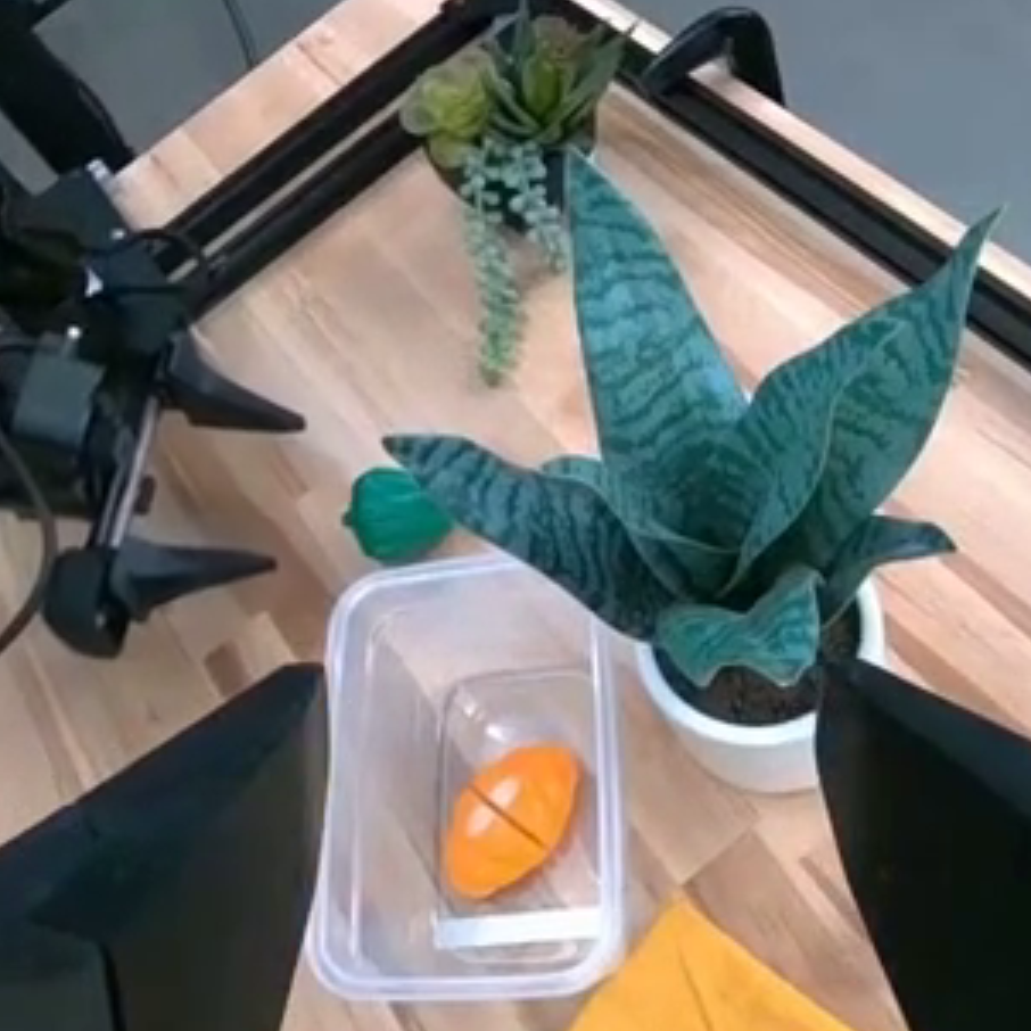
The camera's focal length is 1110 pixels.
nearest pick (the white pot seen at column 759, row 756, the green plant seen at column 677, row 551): The green plant
